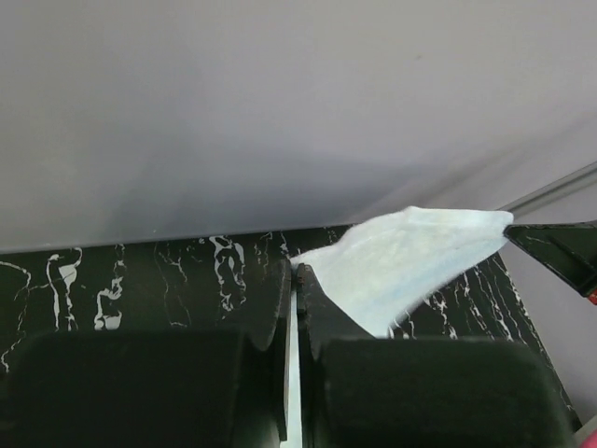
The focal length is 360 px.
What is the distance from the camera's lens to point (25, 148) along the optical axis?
20.9 cm

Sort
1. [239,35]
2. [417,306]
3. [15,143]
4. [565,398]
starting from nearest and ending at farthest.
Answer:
[239,35] → [15,143] → [417,306] → [565,398]

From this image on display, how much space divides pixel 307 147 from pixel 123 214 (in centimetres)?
17.2

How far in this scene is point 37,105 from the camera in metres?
0.18

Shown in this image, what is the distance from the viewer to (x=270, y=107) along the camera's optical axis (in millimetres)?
239

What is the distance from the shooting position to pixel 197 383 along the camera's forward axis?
3.1cm

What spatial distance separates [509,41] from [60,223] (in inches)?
14.62

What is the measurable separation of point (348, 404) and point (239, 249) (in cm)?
41.9

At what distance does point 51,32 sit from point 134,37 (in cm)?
3.2

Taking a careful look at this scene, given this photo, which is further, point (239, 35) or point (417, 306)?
point (417, 306)

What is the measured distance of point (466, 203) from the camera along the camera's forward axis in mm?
662

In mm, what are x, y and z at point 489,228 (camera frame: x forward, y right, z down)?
(329, 172, 1)

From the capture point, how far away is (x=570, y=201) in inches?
27.71

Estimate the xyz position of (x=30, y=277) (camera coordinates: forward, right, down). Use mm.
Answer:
(321, -241, 45)

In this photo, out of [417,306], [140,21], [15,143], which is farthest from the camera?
[417,306]

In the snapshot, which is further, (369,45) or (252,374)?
(369,45)

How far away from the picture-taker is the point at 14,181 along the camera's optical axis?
235 mm

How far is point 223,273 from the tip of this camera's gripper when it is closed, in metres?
0.28

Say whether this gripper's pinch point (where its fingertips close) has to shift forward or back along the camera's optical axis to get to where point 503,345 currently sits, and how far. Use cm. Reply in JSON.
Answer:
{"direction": "back", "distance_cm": 11.5}

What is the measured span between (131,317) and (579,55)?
1.481 feet

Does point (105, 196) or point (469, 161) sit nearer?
point (105, 196)

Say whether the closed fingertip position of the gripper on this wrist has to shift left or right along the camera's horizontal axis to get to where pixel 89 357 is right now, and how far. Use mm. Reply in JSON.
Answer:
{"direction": "left", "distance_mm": 17}

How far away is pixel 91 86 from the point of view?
181 millimetres

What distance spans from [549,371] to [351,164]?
619mm

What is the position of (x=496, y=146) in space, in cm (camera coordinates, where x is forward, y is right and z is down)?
(42.9, 23.4, -9.7)

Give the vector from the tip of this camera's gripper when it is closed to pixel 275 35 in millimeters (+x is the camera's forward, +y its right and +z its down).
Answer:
(35, -11, -118)

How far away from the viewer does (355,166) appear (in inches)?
14.44
